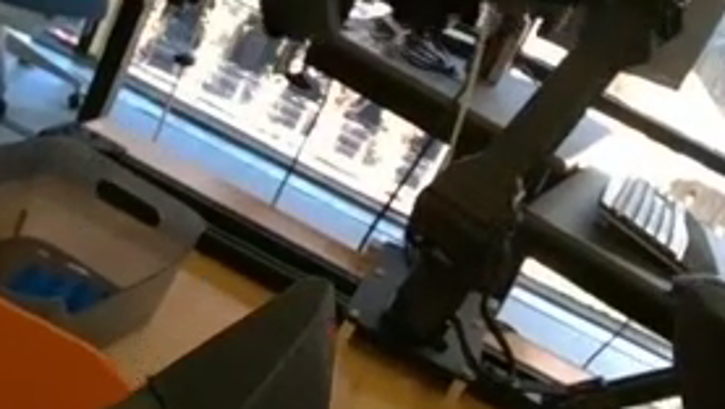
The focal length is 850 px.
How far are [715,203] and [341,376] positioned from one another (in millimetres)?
3276

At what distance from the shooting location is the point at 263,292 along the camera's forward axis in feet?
2.443

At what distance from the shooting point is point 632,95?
11.561 feet

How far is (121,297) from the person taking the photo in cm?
54.2

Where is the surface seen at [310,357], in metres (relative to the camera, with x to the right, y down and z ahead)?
(-0.005, 0.016, 0.093)

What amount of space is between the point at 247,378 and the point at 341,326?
0.672m

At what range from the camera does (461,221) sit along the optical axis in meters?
0.703

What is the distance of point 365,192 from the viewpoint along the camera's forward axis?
11.487ft

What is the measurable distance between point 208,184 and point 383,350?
250 mm

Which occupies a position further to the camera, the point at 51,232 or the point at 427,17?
the point at 51,232

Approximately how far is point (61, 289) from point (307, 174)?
294.4 centimetres

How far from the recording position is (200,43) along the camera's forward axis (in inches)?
137.84

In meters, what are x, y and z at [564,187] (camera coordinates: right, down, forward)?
(0.308, -0.026, 1.271)

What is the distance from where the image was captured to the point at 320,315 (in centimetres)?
9.6

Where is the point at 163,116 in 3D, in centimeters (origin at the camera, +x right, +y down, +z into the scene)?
(-79.3, -35.5, 344.6)

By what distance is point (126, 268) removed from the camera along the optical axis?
0.634 m

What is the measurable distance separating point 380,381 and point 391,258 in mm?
175

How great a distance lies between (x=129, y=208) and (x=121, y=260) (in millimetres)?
41

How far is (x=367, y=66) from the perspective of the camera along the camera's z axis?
1.181 m
